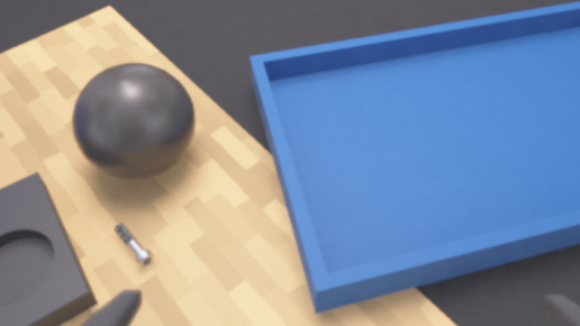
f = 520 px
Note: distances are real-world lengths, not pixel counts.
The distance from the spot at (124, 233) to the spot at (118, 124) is 5cm.
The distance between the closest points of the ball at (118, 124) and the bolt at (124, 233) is 2cm.
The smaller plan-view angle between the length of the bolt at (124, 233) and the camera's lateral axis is 47°.
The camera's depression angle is 53°.
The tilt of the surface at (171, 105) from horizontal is 51°.
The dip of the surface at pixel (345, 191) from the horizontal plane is 0°.
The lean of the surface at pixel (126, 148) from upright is 23°.
